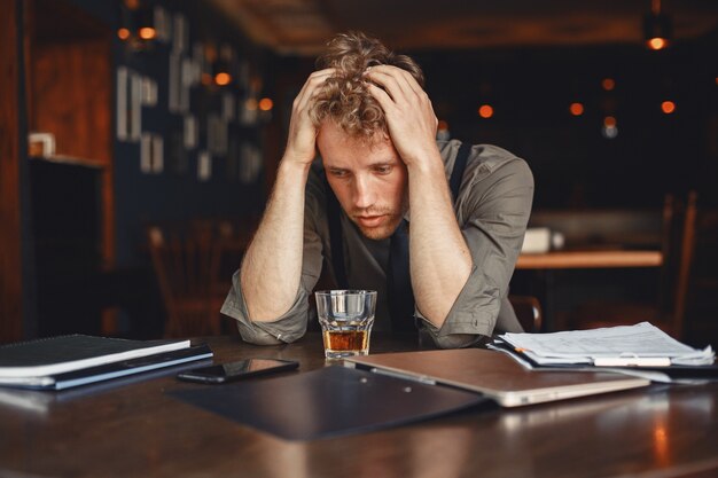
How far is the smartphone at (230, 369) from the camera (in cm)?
117.1
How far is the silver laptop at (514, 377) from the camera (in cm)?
108.0
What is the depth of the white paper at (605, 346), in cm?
120.1
